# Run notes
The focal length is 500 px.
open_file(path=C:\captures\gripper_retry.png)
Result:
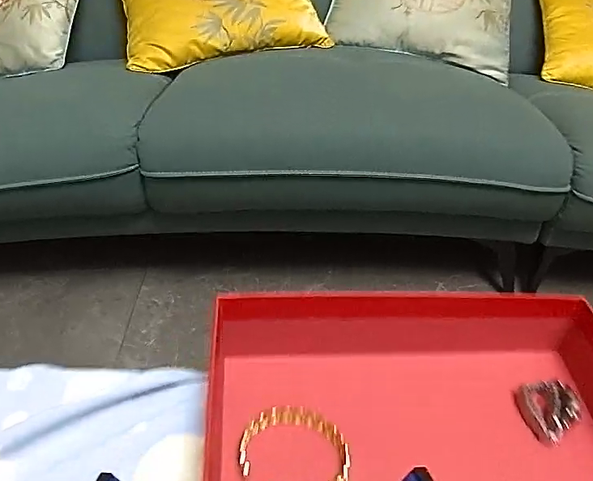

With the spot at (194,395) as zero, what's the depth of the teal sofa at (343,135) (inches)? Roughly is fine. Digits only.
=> 18
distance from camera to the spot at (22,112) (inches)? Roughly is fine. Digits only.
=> 31
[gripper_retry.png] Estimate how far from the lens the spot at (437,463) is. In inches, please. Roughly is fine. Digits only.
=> 9
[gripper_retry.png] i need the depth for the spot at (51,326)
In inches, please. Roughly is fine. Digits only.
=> 34
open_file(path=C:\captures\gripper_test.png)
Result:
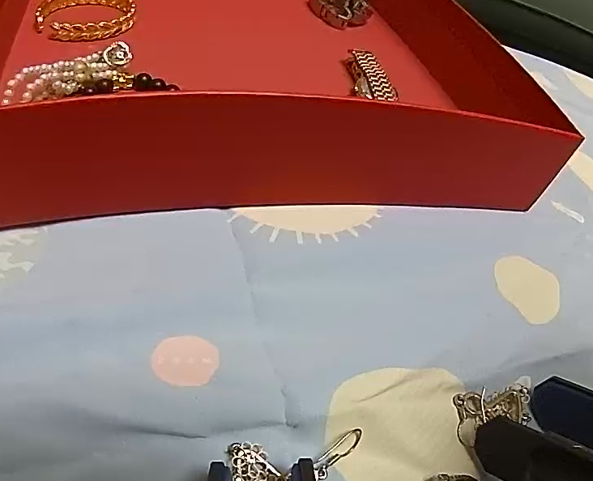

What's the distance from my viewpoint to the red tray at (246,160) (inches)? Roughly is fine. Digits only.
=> 6
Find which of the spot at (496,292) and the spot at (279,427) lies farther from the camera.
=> spot at (496,292)
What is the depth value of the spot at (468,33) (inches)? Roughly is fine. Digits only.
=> 10
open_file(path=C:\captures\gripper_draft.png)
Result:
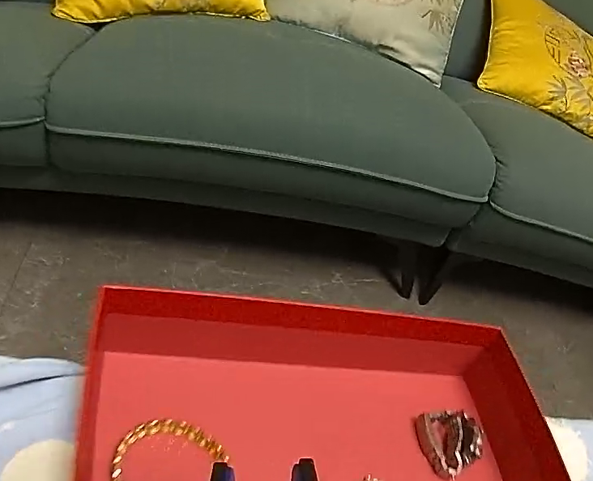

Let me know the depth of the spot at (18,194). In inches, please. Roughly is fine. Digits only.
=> 38
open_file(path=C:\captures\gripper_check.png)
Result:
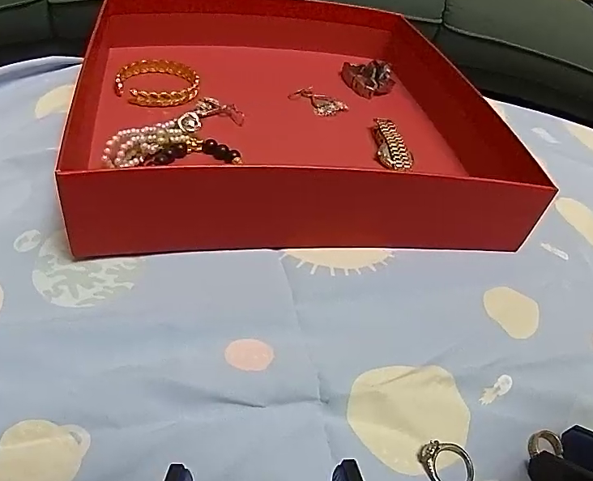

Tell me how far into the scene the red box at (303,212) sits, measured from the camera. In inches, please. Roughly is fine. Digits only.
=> 9
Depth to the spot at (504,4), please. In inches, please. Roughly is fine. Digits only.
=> 35
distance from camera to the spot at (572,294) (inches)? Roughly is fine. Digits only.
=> 10
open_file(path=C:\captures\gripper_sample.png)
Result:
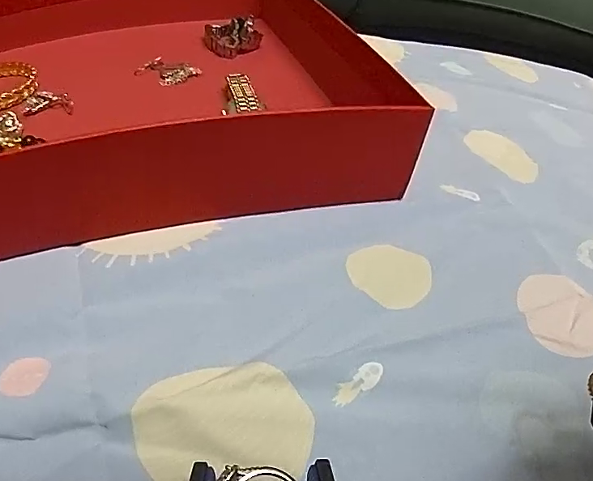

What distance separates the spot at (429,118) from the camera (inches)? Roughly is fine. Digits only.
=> 8
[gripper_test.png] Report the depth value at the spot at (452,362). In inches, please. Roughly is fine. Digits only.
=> 6
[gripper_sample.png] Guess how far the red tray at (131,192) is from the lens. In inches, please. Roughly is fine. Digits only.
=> 7
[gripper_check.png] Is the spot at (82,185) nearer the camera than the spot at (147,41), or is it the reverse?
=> spot at (82,185)
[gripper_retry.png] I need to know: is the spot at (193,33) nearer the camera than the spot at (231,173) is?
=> No
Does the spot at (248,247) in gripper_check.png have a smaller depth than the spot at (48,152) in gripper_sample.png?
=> No
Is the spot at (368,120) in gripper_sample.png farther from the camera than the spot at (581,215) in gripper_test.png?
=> No
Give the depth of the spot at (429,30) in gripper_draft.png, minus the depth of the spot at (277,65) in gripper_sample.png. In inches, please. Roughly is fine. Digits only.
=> 27
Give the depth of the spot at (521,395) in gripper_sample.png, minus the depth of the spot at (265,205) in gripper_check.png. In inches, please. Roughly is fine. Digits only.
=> -2
